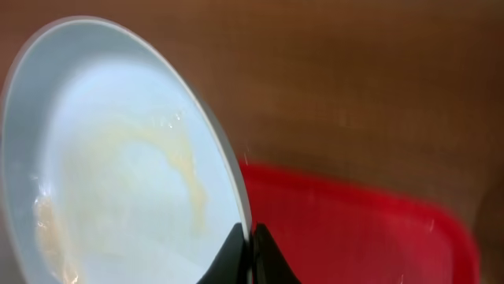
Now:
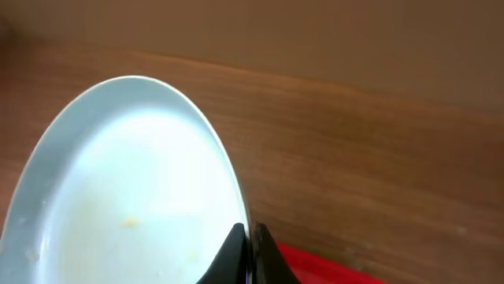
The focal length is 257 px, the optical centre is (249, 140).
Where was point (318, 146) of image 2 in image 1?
[219, 58]
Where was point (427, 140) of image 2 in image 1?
[320, 40]
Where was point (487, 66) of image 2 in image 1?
out of view
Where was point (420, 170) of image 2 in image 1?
[310, 70]
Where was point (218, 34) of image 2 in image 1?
out of view
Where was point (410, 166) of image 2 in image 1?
[302, 67]
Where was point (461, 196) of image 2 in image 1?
[341, 89]
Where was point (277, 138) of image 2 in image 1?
[181, 55]
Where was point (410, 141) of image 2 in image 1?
[305, 44]
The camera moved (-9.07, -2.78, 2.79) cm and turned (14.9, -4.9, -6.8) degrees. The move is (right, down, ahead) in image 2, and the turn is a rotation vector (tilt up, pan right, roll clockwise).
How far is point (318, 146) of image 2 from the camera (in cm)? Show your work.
Match in image 1: (219, 58)
Lens distortion: small
With the camera's turn undone = (219, 58) rotated by (-14.9, 4.9, 6.8) degrees = (248, 126)
Shift in x = 248 − 318 = -70 px
Pixels from centre = 248 − 249 = -1 px
Depth = (focal length × move right − pixels from centre × move ahead) / shift = (257 × (-9.07) − (-1) × 2.79) / (-70) = (-2330.99 − (-2.79)) / (-70) = -2328.2 / (-70) = 33.3 cm
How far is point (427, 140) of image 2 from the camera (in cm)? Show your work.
Match in image 1: (320, 40)
Lens distortion: small
With the camera's turn undone = (320, 40) rotated by (-14.9, 4.9, 6.8) degrees = (347, 119)
Shift in x = 347 − 427 = -80 px
Pixels from centre = 347 − 249 = 98 px
Depth = (focal length × move right − pixels from centre × move ahead) / shift = (257 × (-9.07) − 98 × 2.79) / (-80) = (-2330.99 − 273.42) / (-80) = -2604.41 / (-80) = 32.6 cm
